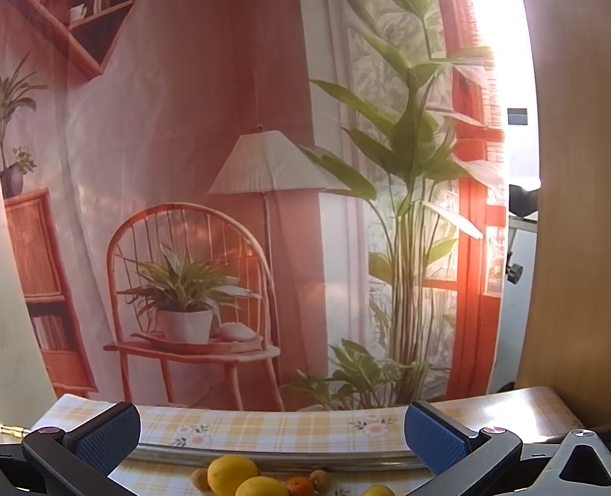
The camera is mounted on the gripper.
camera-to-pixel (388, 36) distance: 71.4 centimetres
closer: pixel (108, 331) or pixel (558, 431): Pixel (558, 431)
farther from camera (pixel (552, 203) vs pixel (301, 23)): Pixel (301, 23)
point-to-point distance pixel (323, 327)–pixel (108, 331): 55.1 centimetres
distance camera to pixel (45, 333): 97.3 centimetres
